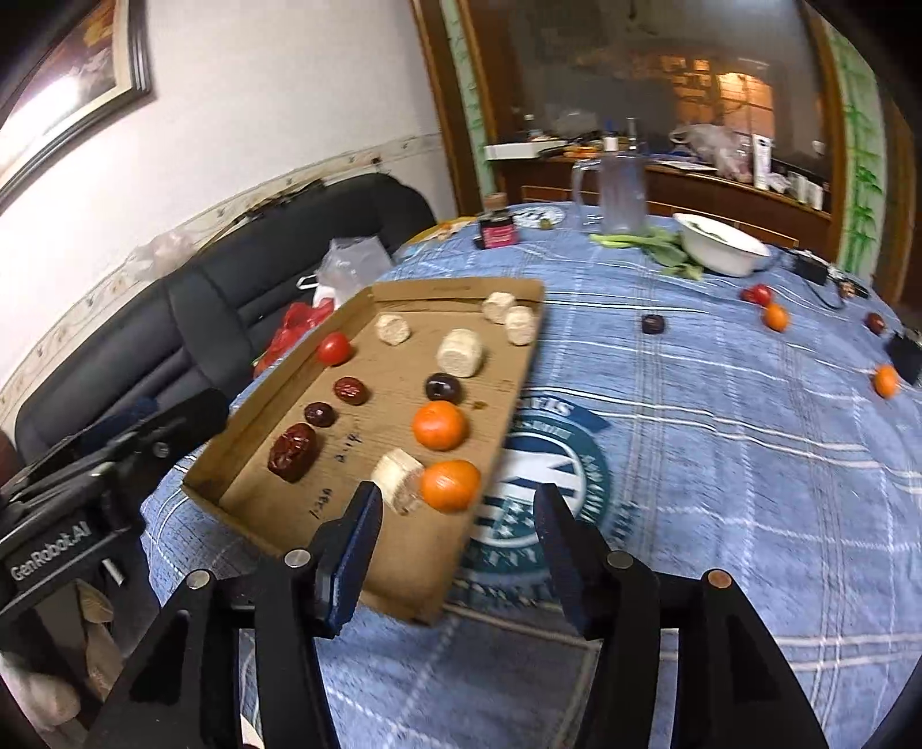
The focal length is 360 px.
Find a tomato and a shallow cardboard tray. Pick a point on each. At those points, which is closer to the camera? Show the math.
Tomato: at (334, 350), depth ≈ 32.1 cm
Shallow cardboard tray: at (418, 552), depth ≈ 18.1 cm
Depths: 18.1 < 32.1
Closer: shallow cardboard tray
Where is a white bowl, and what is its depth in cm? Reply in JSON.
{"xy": [721, 248], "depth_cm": 32.5}
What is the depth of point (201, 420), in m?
0.10
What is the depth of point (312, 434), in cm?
24.0
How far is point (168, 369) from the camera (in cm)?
79.2
